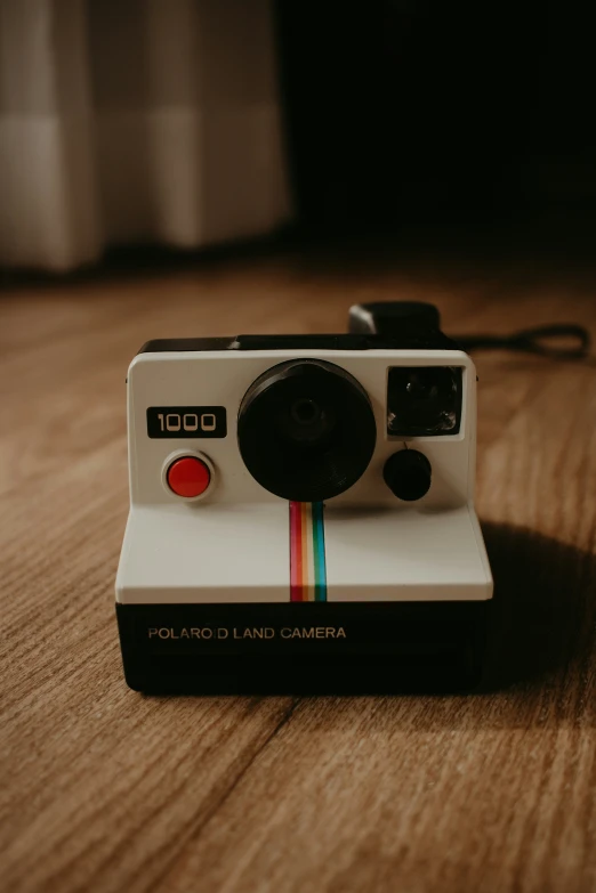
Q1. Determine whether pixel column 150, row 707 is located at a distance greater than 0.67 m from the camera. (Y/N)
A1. N

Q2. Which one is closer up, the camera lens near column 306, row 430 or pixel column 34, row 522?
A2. camera lens near column 306, row 430

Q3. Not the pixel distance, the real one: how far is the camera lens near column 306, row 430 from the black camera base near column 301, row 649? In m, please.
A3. 0.058

